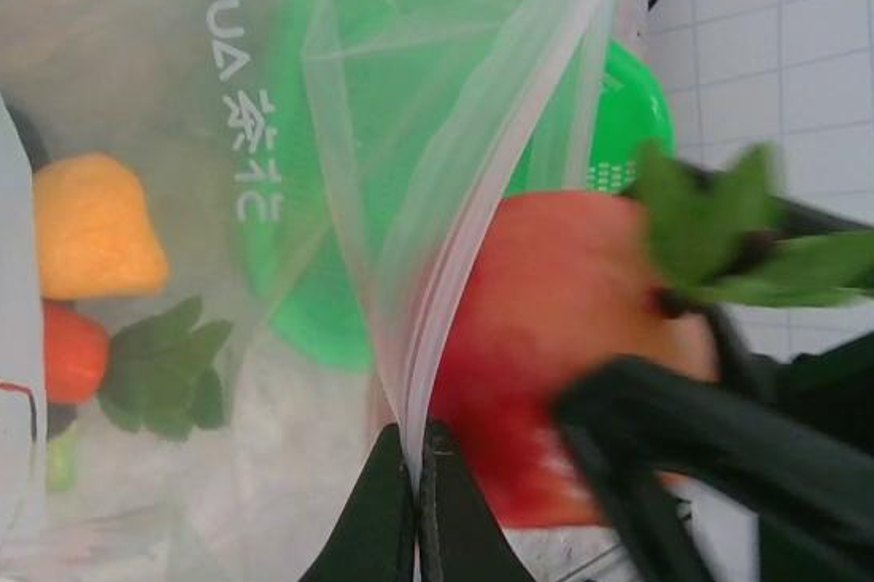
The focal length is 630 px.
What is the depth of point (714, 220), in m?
0.11
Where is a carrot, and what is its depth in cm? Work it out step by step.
Pixel: (72, 352)
Endpoints: (45, 353), (108, 353)
Size in pixels = 108 − 45 = 63 px
Actual size ≈ 2.9 cm
Distance = focal length × actual size / size in pixels = 630 × 2.9 / 63 = 29.0 cm
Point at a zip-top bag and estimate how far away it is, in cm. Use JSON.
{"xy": [218, 126], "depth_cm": 35.3}
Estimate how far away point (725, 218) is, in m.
0.11
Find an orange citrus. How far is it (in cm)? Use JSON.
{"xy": [94, 229], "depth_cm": 26.1}
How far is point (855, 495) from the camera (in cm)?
6.6
